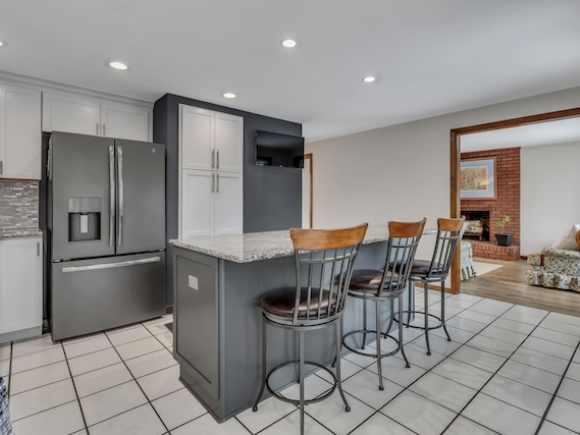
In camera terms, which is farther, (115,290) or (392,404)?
(115,290)

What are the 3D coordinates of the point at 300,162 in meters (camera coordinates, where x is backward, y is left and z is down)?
(-4.75, -0.15, -0.80)

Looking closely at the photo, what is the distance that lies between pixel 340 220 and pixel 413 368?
12.2 feet

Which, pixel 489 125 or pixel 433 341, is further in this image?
pixel 489 125

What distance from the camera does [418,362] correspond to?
2475 millimetres

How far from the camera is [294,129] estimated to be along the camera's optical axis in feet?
16.0

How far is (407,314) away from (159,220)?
268 cm

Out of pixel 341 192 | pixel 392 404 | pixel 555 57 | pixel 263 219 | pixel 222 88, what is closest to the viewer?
pixel 392 404

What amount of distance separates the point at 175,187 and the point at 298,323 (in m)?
2.47

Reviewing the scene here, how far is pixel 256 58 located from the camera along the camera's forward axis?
273 centimetres

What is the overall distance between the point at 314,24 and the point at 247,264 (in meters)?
1.65

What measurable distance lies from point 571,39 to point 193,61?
2.92m

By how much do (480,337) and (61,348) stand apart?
366 cm

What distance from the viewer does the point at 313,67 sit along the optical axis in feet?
9.49

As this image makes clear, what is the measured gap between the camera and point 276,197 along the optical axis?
463cm

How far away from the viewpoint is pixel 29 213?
3.22 m

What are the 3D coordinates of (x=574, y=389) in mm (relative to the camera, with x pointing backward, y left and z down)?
(-2093, -1851, 1121)

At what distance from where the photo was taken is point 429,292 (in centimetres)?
433

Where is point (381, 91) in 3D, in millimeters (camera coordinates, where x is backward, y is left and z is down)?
(-3481, -984, -1354)

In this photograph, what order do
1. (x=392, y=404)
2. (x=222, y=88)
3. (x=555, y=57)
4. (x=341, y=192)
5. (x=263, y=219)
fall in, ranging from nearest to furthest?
(x=392, y=404) → (x=555, y=57) → (x=222, y=88) → (x=263, y=219) → (x=341, y=192)

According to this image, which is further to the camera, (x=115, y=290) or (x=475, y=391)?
(x=115, y=290)

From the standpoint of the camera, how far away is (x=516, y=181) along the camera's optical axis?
23.1 ft

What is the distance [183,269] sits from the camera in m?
2.14
